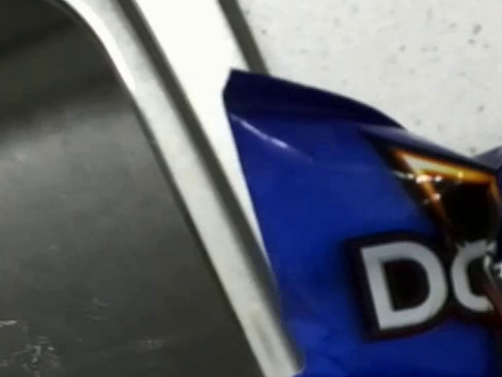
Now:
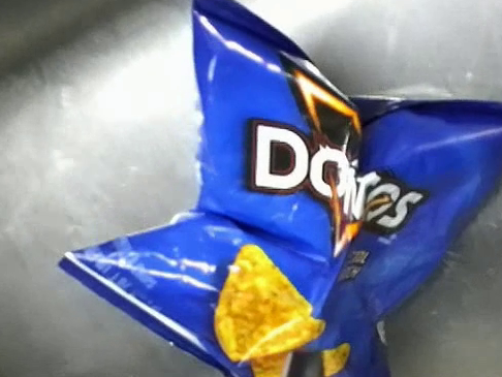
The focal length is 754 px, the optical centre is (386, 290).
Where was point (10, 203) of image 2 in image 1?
out of view
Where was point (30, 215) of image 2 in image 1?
out of view
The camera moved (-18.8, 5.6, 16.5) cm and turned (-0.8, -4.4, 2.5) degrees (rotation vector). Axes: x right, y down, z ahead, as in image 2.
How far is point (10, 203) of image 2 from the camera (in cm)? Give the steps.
Same point in image 1: out of view, so can't triangulate
Depth by eye ≈ 31.7 cm
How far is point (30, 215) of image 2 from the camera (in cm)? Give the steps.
Same point in image 1: out of view, so can't triangulate
Depth by eye ≈ 31.9 cm
